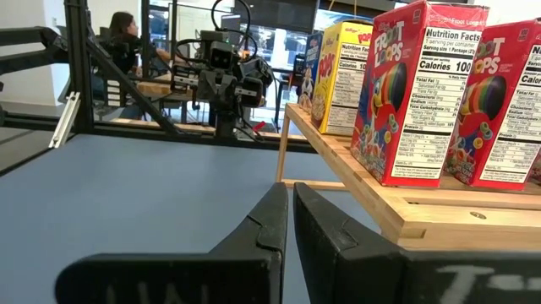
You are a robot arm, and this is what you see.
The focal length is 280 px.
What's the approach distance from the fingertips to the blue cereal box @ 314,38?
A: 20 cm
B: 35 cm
B
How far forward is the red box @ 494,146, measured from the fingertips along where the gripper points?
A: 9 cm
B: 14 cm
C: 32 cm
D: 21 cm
A
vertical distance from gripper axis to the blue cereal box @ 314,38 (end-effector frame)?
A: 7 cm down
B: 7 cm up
B
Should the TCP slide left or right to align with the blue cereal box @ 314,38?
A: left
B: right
B
